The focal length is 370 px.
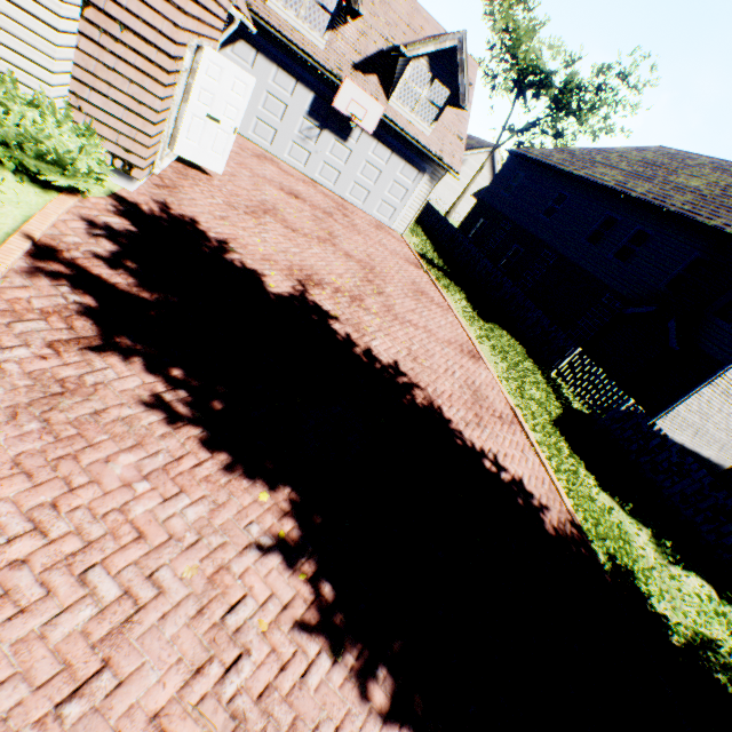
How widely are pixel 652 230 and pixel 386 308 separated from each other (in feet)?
45.2

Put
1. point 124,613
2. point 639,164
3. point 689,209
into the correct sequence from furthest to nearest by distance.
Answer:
point 639,164, point 689,209, point 124,613

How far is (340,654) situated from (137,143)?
7780 millimetres

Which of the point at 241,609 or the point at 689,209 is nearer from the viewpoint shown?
the point at 241,609

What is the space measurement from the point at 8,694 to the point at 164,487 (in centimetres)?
158

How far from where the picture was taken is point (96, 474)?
335cm

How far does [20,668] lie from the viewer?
2404 millimetres

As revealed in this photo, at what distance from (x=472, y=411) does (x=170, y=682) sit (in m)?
6.94

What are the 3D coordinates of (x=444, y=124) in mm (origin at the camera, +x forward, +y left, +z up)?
(15984, -3422, 10565)

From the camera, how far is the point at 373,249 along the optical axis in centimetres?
1292

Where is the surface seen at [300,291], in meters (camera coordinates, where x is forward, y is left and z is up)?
(7.57, 1.36, 1.55)

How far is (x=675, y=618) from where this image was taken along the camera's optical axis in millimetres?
7383

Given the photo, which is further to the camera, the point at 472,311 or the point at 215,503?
the point at 472,311

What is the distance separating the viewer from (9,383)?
342 centimetres

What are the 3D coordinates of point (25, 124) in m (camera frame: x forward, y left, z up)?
(4.77, 4.43, 3.15)

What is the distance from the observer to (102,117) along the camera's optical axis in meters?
5.77

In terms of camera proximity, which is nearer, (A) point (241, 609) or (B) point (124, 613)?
(B) point (124, 613)

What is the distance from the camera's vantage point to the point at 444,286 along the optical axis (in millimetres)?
14938

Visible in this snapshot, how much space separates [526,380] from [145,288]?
10667 mm

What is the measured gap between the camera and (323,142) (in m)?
14.7

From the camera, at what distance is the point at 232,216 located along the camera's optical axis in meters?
8.25

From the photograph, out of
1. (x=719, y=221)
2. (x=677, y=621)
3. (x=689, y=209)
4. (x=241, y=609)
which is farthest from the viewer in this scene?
(x=689, y=209)

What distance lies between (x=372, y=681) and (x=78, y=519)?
307 centimetres
